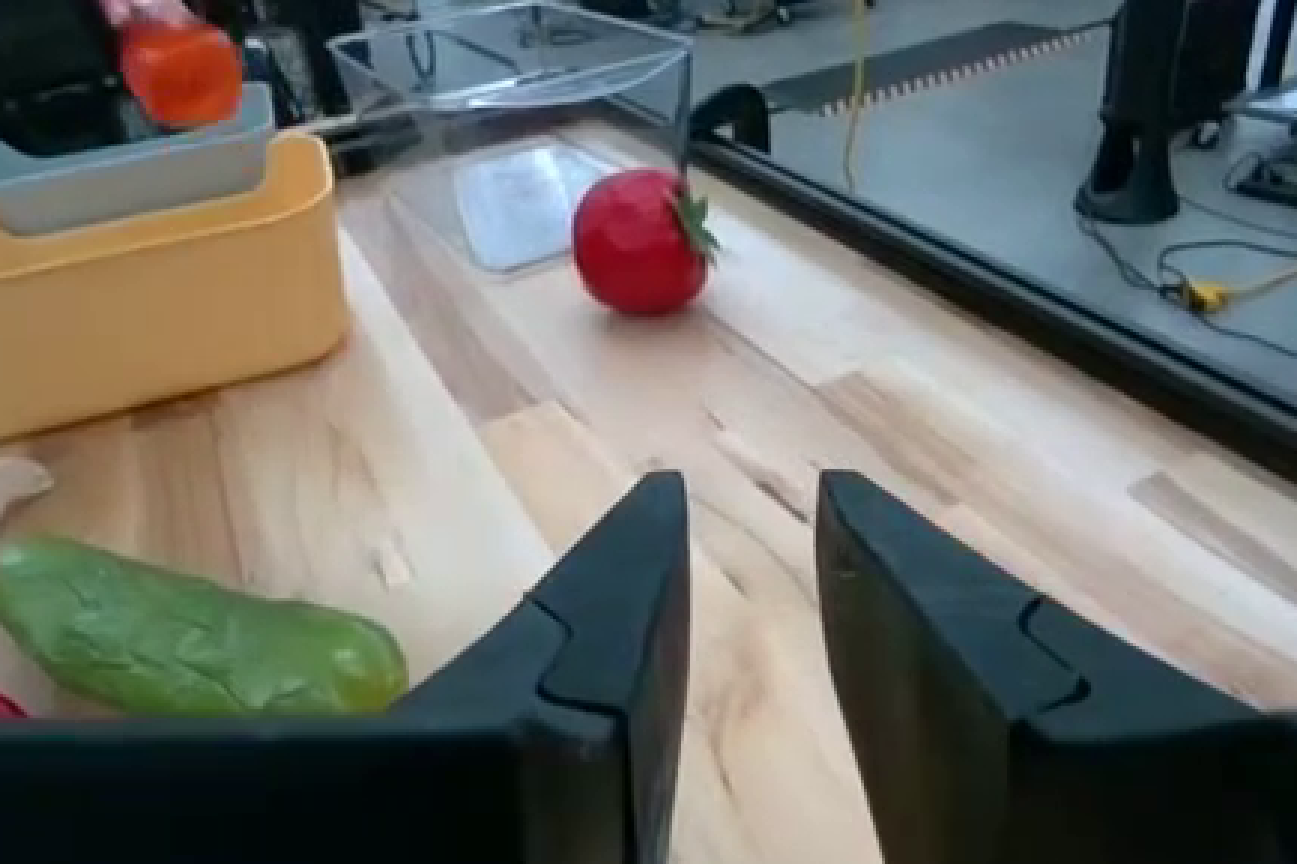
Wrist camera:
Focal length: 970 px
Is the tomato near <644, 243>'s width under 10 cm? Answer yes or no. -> yes
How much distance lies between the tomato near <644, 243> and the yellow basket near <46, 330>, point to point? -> around 25.7 cm
